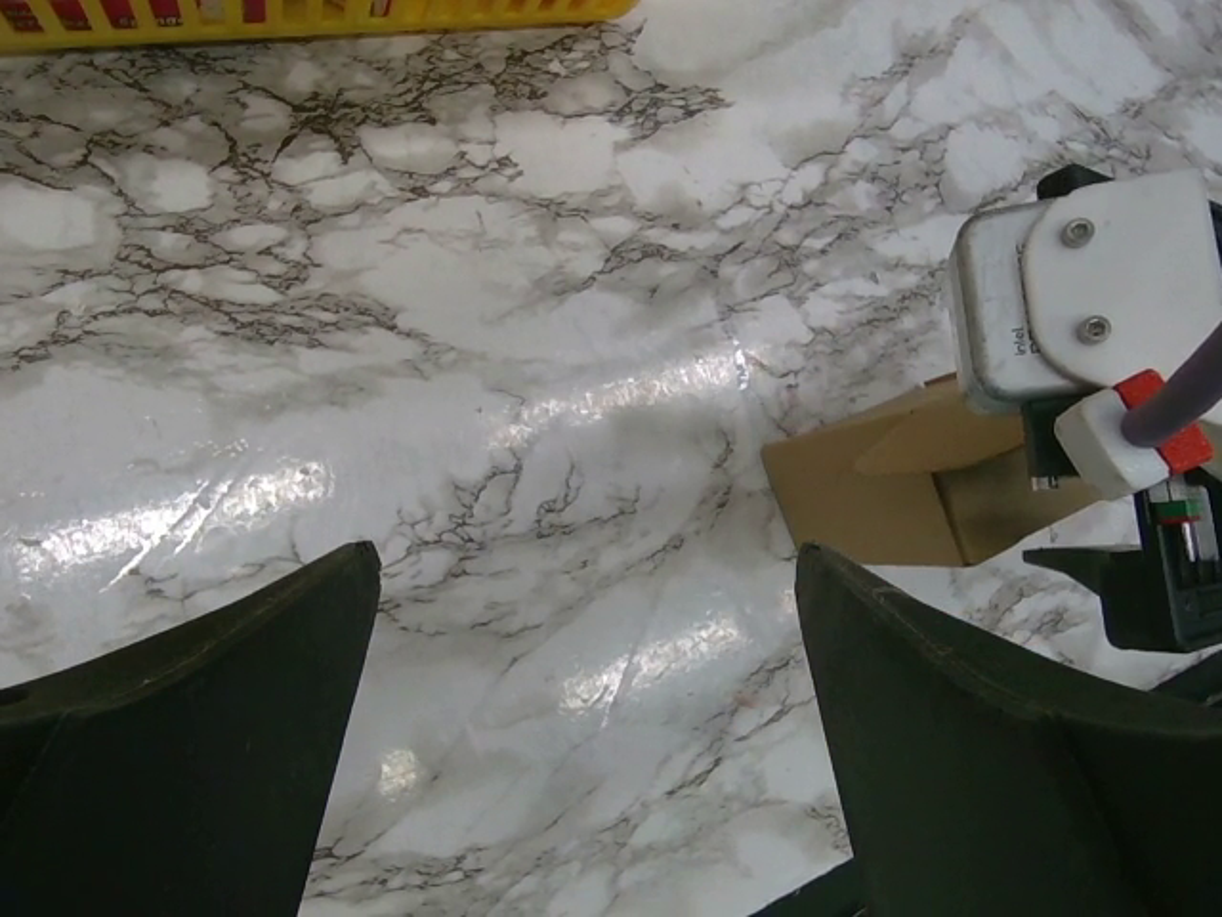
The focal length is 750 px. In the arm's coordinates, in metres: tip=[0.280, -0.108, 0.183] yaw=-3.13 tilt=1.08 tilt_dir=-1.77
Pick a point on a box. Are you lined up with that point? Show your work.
Box: pixel (944, 514)
Where the gripper would land if lowered vertically: (453, 577)
Error right in the picture ≈ 0.160 m
Error up in the picture ≈ 0.021 m
Picture right, in the arm's axes = (cos(yaw), sin(yaw)) = (cos(-3.13), sin(-3.13)) = (-1.000, -0.012)
Picture up, in the arm's axes = (-sin(yaw), cos(yaw)) = (0.012, -1.000)
Move = error right × picture right + error up × picture up = 0.160 × (-1.000, -0.012) + 0.021 × (0.012, -1.000) = (-0.160, -0.023) m
Goal = tip + move = (0.280, -0.108) + (-0.160, -0.023) = (0.120, -0.131) m
Distance to move = √((-0.160)² + (-0.023)²) = 0.162 m
Lined up (within 0.02 m)? 0.162 ≥ 0.02, so no
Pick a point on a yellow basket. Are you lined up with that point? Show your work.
Yellow basket: pixel (41, 33)
Where the gripper would land if lowered vertically: (453, 577)
Error right in the picture ≈ -0.151 m
Error up in the picture ≈ 0.186 m
Picture right, in the arm's axes = (cos(yaw), sin(yaw)) = (cos(-3.13), sin(-3.13)) = (-1.000, -0.012)
Picture up, in the arm's axes = (-sin(yaw), cos(yaw)) = (0.012, -1.000)
Move = error right × picture right + error up × picture up = -0.151 × (-1.000, -0.012) + 0.186 × (0.012, -1.000) = (0.153, -0.184) m
Goal = tip + move = (0.280, -0.108) + (0.153, -0.184) = (0.433, -0.292) m
Distance to move = √(0.153² + (-0.184)²) = 0.239 m
Lined up (within 0.02 m)? 0.239 ≥ 0.02, so no
